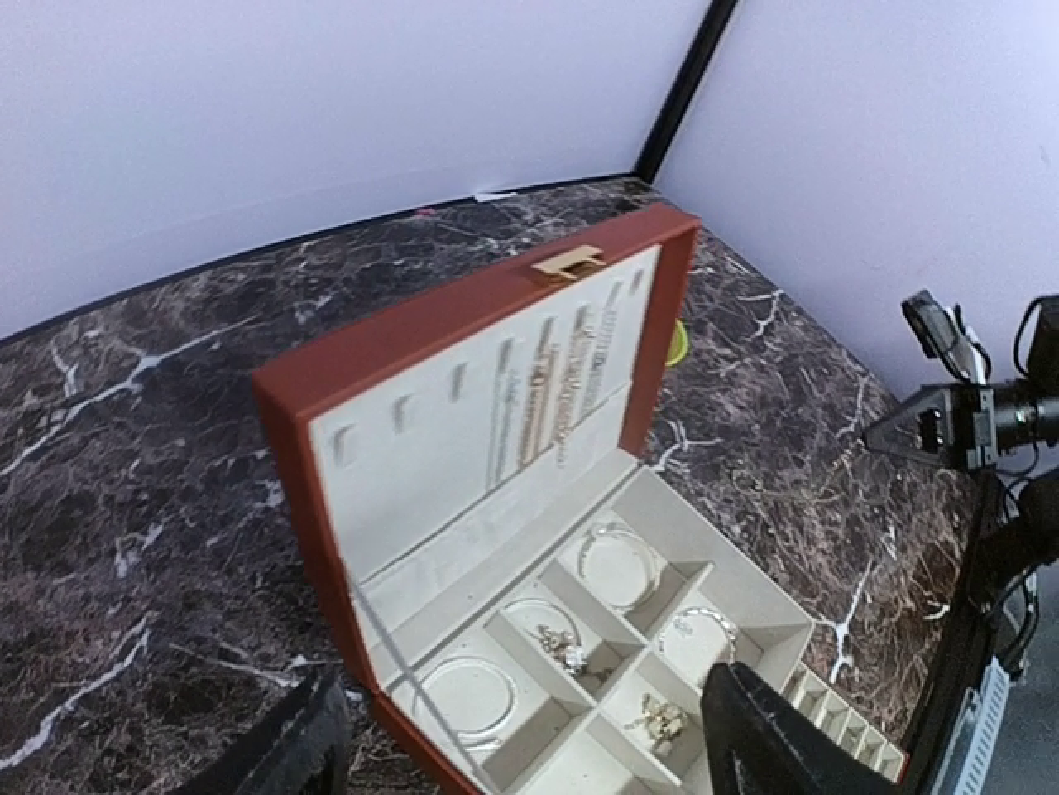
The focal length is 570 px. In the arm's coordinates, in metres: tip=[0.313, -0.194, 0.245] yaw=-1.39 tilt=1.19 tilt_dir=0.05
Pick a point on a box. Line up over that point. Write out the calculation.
Box: pixel (465, 479)
Going straight down, the gripper lands at: (404, 782)
Offset right in the image ≈ 0.005 m
Offset up in the image ≈ 0.121 m
Image right, in the arm's axes = (cos(yaw), sin(yaw)) = (cos(-1.39), sin(-1.39)) = (0.180, -0.984)
Image up, in the arm's axes = (-sin(yaw), cos(yaw)) = (0.984, 0.180)
Move = offset right × image right + offset up × image up = 0.005 × (0.180, -0.984) + 0.121 × (0.984, 0.180) = (0.120, 0.017) m
Target = tip + move = (0.313, -0.194) + (0.120, 0.017) = (0.433, -0.177) m
Length of the move = √(0.120² + 0.017²) = 0.121 m
Lined up to begin with (within 0.02 m)? 0.121 ≥ 0.02, so no
